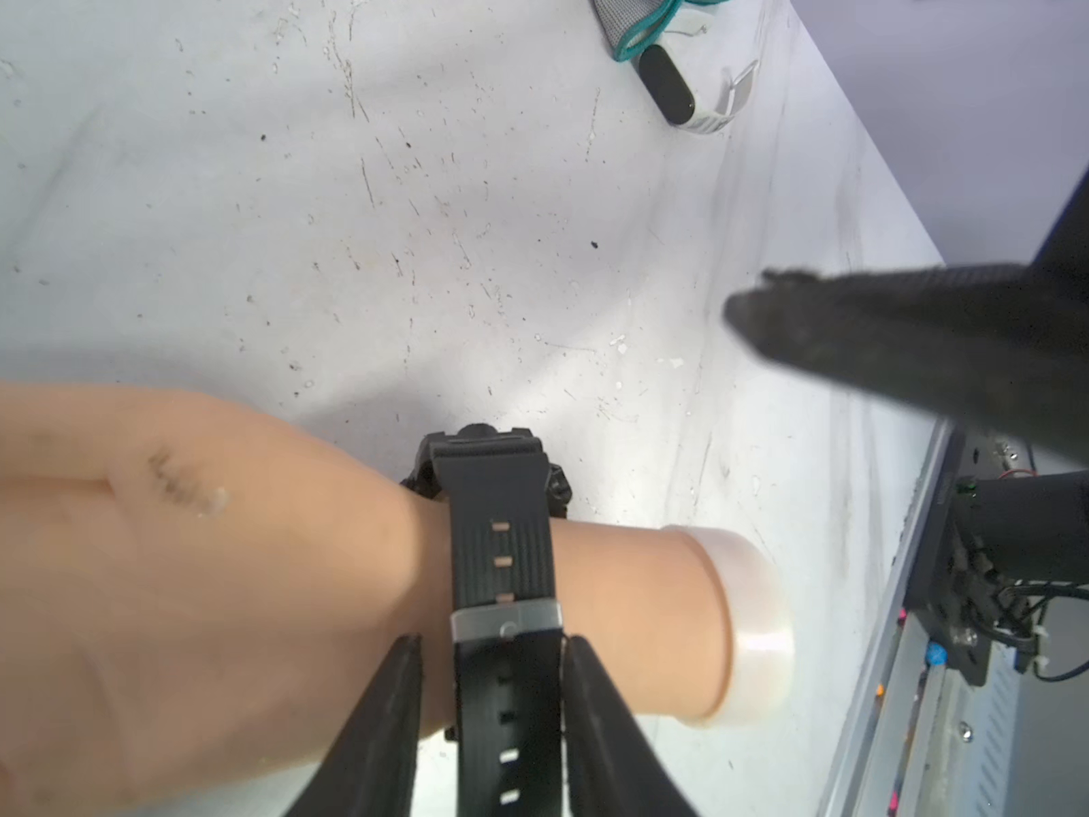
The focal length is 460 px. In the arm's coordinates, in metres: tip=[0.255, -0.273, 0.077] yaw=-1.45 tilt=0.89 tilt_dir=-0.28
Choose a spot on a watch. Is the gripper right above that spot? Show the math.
Watch: pixel (482, 466)
Spot straight below the gripper: (496, 662)
Offset right in the image ≈ -0.005 m
Offset up in the image ≈ 0.038 m
Image right, in the arm's axes = (cos(yaw), sin(yaw)) = (cos(-1.45), sin(-1.45)) = (0.121, -0.993)
Image up, in the arm's axes = (-sin(yaw), cos(yaw)) = (0.993, 0.121)
Move = offset right * image right + offset up * image up = -0.005 * (0.121, -0.993) + 0.038 * (0.993, 0.121) = (0.037, 0.010) m
Target = tip + move = (0.255, -0.273) + (0.037, 0.010) = (0.292, -0.263) m
Length of the move = sqrt(0.037^2 + 0.010^2) = 0.038 m
Lined up (within 0.02 m)? 0.038 >= 0.02, so no
